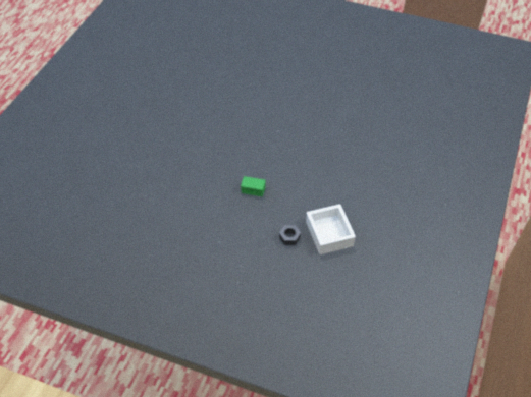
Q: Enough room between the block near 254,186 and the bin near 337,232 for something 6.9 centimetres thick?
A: yes
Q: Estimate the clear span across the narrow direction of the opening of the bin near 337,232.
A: 5.3 centimetres
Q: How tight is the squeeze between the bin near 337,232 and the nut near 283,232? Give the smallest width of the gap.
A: 2.1 centimetres
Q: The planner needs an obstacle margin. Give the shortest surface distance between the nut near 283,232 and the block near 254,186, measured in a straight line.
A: 8.7 centimetres
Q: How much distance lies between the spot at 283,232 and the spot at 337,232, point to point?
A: 9.7 centimetres
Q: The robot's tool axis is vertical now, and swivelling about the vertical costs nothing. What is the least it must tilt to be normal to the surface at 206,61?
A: 0°
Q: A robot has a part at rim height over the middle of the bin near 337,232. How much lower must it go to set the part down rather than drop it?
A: 2.4 centimetres
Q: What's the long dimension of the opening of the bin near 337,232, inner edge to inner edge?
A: 6.4 centimetres
